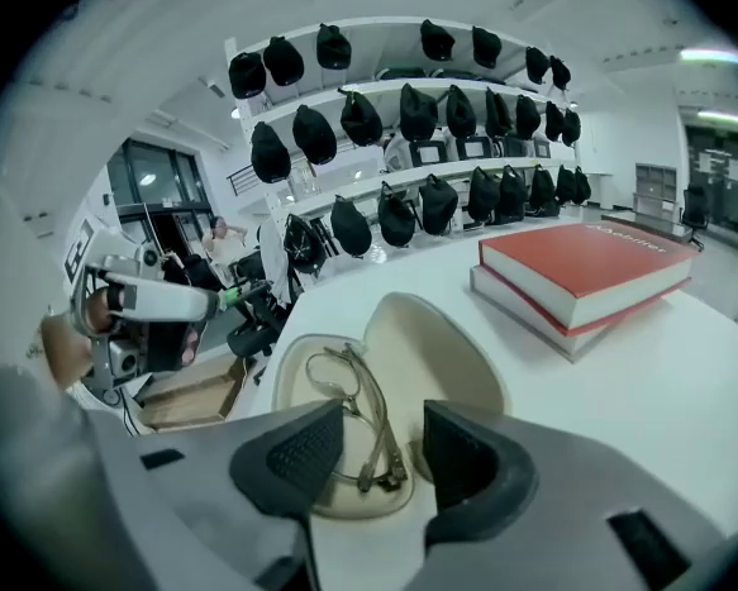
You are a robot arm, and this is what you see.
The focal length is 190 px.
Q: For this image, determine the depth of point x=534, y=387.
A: From where the picture was taken, point x=534, y=387 is about 0.108 m away.
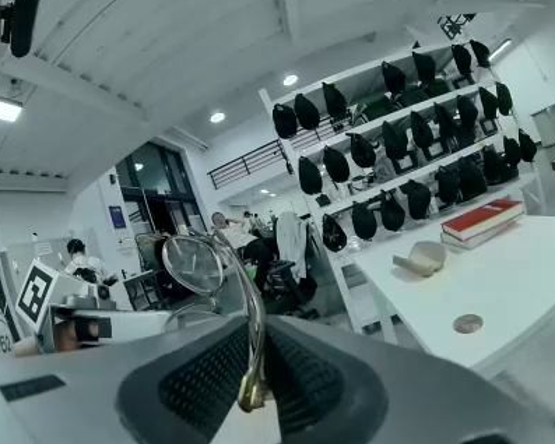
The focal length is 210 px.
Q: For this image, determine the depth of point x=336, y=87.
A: From where the picture was taken, point x=336, y=87 is about 1.362 m away.
